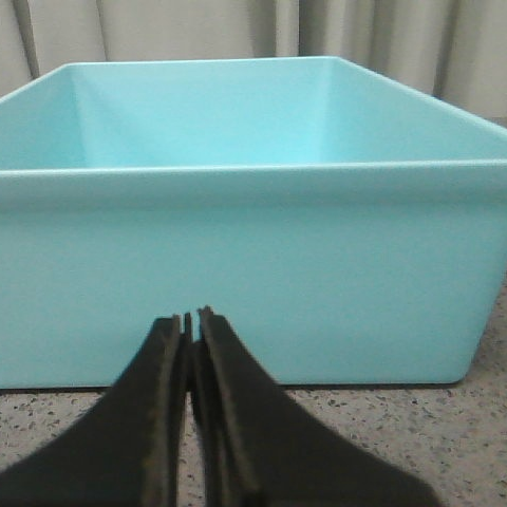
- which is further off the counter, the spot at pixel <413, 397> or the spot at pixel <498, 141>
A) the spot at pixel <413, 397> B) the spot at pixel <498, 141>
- B
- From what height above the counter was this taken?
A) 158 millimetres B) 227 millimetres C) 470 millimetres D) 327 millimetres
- A
